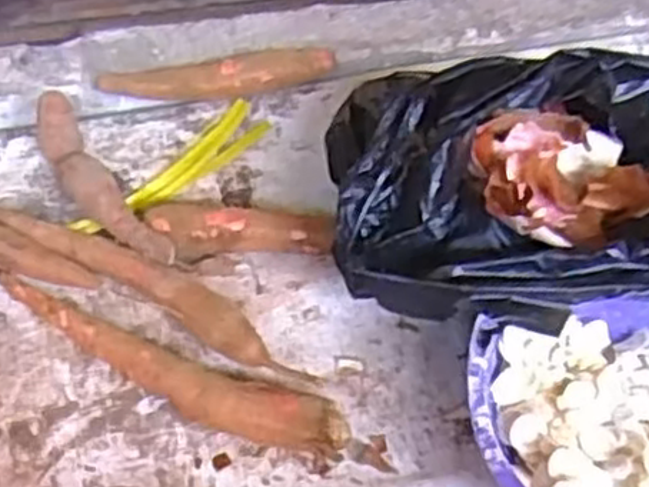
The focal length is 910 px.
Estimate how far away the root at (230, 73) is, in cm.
77.3
